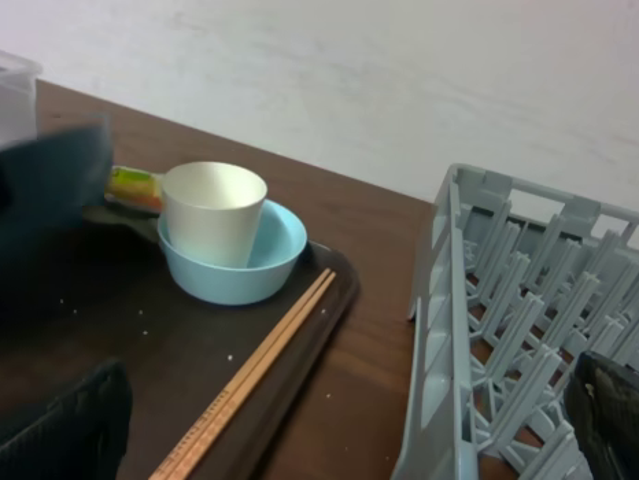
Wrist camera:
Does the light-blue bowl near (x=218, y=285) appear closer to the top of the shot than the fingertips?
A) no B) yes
B)

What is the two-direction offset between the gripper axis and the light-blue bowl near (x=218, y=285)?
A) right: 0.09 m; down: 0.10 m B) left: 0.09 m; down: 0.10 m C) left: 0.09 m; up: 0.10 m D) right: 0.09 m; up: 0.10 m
B)

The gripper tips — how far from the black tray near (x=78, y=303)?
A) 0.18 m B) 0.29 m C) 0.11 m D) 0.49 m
B)

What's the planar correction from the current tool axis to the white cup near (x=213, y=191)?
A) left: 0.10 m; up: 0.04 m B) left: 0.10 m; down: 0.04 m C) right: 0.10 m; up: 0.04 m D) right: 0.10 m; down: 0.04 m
B)

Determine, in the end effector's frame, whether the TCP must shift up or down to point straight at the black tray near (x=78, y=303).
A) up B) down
B)

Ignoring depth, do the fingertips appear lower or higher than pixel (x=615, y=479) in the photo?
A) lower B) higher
B)

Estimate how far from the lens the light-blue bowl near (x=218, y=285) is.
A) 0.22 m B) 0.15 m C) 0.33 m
C)

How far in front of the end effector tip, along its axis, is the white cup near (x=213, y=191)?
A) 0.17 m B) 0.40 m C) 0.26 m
C)

